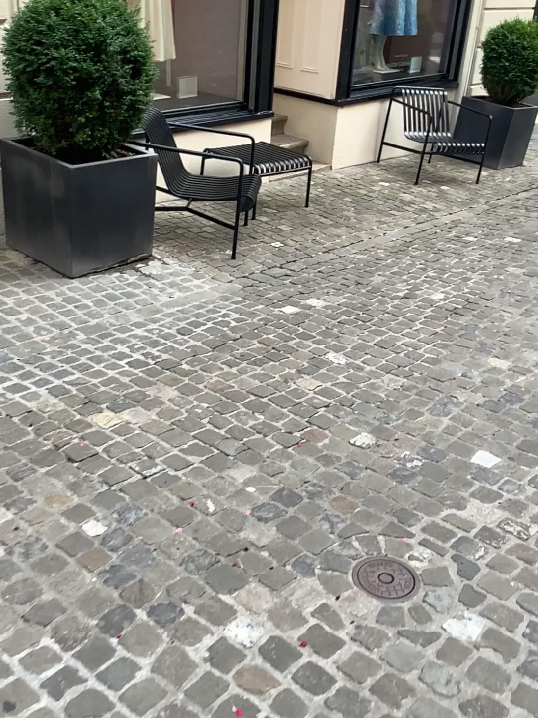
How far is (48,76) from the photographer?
3.89 meters

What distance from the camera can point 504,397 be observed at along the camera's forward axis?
3250 millimetres

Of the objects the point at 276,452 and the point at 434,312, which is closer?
the point at 276,452

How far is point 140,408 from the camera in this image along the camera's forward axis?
9.95 feet

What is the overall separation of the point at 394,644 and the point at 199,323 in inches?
87.5

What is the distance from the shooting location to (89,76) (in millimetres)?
3927

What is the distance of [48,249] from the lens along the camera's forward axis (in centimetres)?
427

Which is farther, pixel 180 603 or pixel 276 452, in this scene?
pixel 276 452

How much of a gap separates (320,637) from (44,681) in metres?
0.67

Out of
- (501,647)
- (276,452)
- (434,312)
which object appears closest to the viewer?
(501,647)

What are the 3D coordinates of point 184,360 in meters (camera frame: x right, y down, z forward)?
(-0.37, 0.01, 3.46)

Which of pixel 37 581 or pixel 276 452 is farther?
pixel 276 452

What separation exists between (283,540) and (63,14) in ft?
9.54

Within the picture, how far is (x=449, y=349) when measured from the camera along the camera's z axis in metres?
3.70

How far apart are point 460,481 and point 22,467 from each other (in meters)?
1.47

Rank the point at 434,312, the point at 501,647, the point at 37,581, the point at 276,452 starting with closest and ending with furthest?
the point at 501,647, the point at 37,581, the point at 276,452, the point at 434,312

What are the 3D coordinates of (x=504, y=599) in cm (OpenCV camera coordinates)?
(64, 65, 210)

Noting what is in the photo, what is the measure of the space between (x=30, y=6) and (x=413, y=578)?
11.0 feet

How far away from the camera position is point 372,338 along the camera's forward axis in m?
3.80

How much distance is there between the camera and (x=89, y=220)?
426cm

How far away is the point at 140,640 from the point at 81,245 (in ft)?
9.12

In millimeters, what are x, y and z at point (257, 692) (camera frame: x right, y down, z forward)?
(-25, 768, 1793)

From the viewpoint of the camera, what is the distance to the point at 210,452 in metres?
2.76
